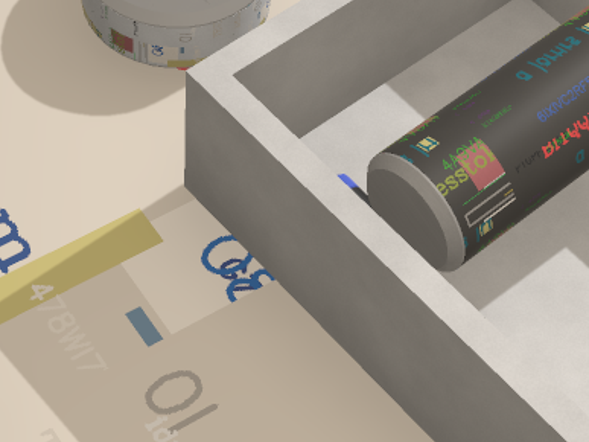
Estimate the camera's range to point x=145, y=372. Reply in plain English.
The distance between the lens and point x=145, y=372 is 25.0 inches.
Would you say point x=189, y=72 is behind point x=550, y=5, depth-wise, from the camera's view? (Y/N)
N
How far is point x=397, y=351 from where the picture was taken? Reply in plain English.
The depth at point x=397, y=351 is 24.0 inches.
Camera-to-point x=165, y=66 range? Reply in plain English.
Along the camera's viewing axis, point x=165, y=66 is 28.2 inches out.
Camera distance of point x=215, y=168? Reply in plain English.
In this image, the depth of point x=215, y=168 is roughly 25.7 inches.
